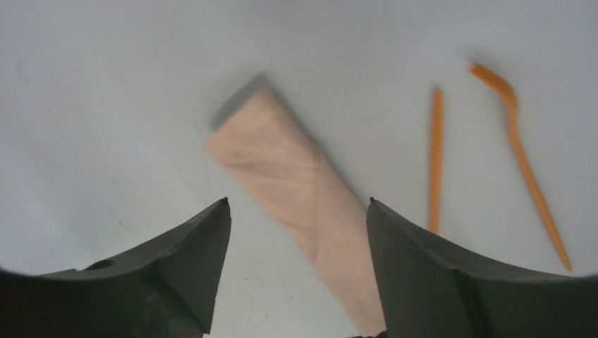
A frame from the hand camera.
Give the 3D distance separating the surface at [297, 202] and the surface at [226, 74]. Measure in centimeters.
14 cm.
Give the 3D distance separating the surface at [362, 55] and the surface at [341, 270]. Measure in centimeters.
20 cm.
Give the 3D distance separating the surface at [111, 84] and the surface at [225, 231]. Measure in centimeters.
32 cm.
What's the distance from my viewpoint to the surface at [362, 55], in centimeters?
24 cm.
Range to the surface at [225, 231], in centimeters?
14 cm.
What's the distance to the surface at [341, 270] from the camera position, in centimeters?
29 cm.
